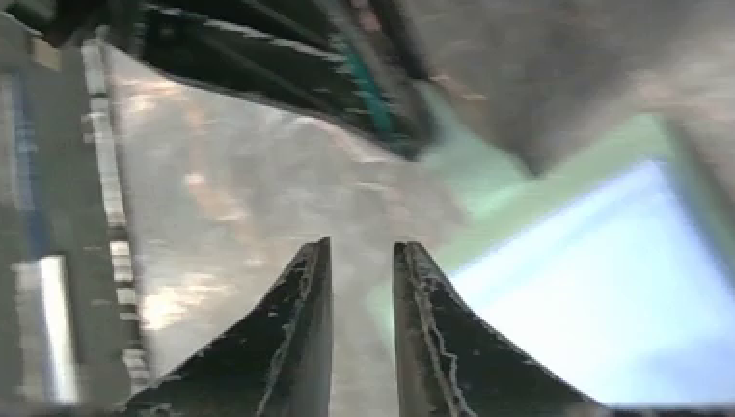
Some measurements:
### Measured from the camera, is the spot at pixel column 359, row 251 farther than the spot at pixel column 184, row 298?
No.

### Quick sanity check: the spot at pixel column 500, row 141 more than 10cm out from the camera?
Yes.

### How much distance separates the camera from the spot at pixel column 386, row 319 (cm)?
Approx. 27.0cm.

### Tell me how far it is between the spot at pixel column 500, row 141 and the spot at pixel column 359, row 251. [cm]
Approx. 6.3cm.

